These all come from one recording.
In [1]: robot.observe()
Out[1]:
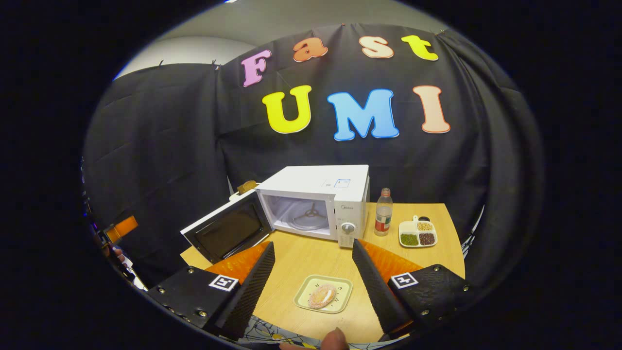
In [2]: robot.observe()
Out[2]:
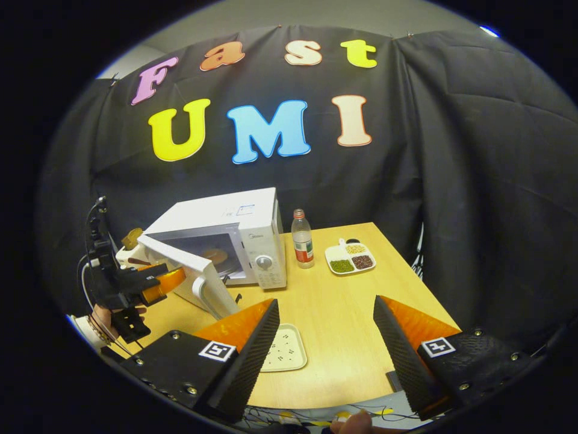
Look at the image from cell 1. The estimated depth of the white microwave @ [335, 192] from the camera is 46.5 centimetres.
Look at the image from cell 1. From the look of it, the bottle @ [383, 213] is 48.9 centimetres from the camera.
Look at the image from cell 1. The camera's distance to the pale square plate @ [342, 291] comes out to 33.3 centimetres.
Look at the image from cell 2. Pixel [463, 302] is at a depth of 50.6 centimetres.
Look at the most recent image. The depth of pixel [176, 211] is 61.4 centimetres.
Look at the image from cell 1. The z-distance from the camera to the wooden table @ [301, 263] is 47.0 centimetres.
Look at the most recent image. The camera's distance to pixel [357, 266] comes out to 56.7 centimetres.
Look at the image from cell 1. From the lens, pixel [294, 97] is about 71.9 centimetres away.
